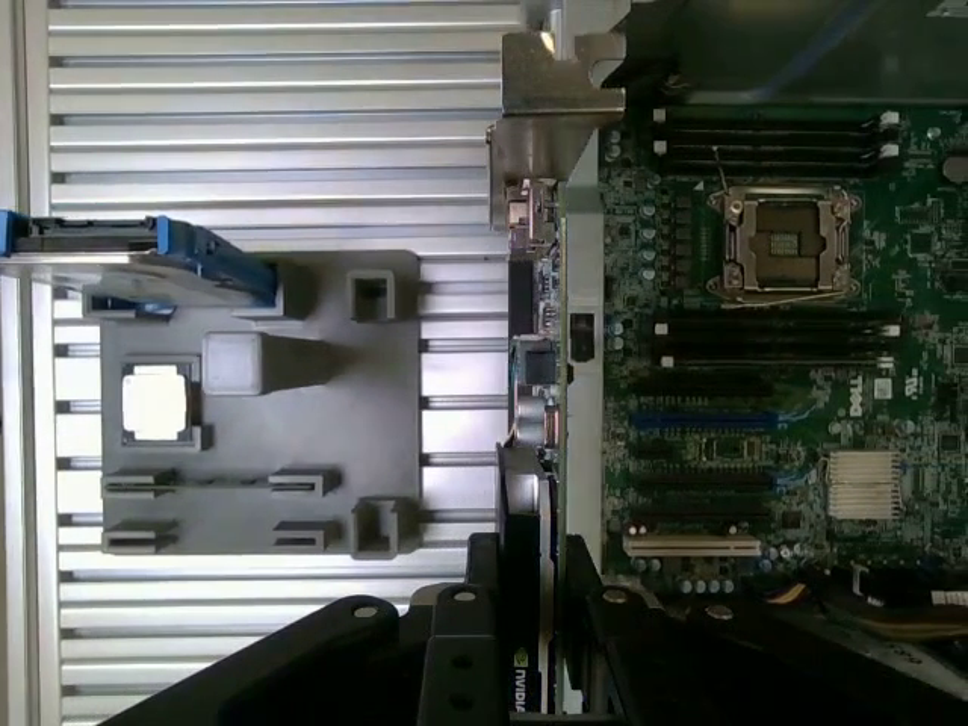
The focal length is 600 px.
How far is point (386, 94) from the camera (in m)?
0.407
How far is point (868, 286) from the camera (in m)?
0.389
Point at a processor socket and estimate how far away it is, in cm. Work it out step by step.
Position in the image: (788, 233)
Edges: (725, 244), (848, 246)
Size in pixels = √((848 - 725)² + (246 - 244)²) = 123 px
Real size ≈ 8.0 cm
Distance = focal length · real size / size in pixels = 600 · 8.0 / 123 = 39.0 cm
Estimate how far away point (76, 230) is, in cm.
25.7
